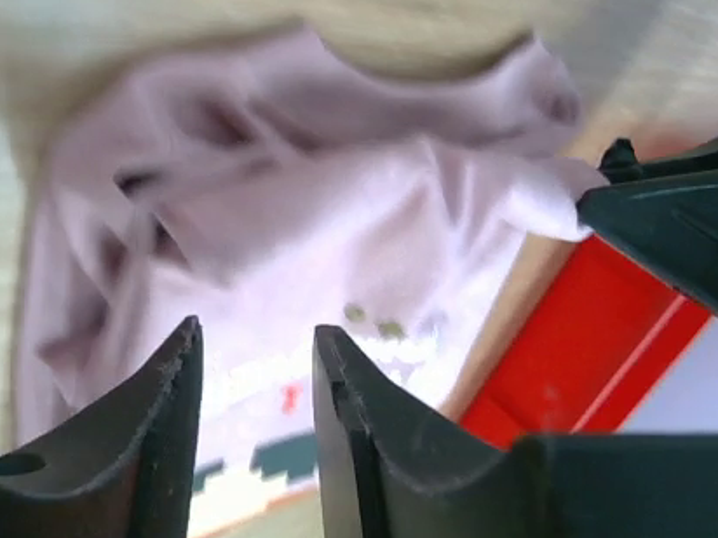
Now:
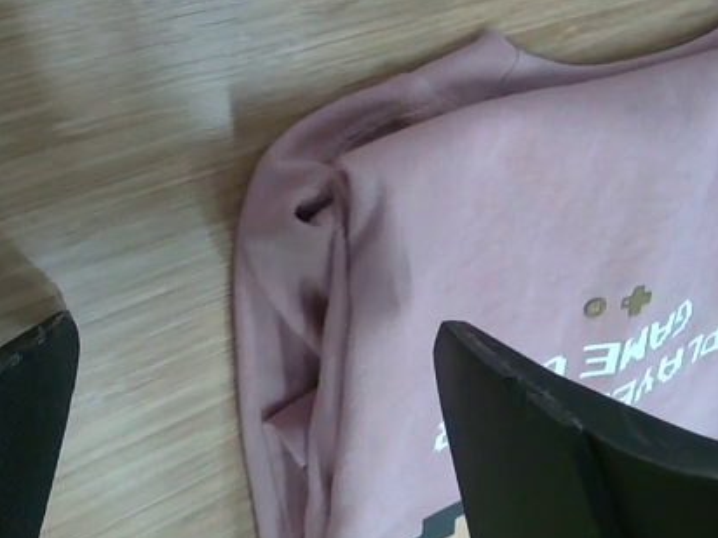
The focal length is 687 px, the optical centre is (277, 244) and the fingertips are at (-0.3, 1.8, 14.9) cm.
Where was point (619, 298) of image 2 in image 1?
[375, 316]
